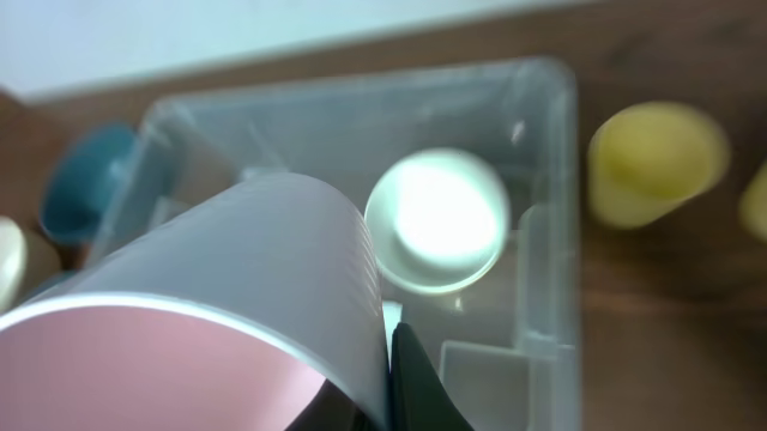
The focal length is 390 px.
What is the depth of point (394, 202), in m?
0.347
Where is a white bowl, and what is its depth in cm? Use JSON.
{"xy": [438, 210], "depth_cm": 32.7}
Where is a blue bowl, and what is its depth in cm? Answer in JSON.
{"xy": [91, 171], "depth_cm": 55.4}
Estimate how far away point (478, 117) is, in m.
0.327
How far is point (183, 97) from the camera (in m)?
0.617
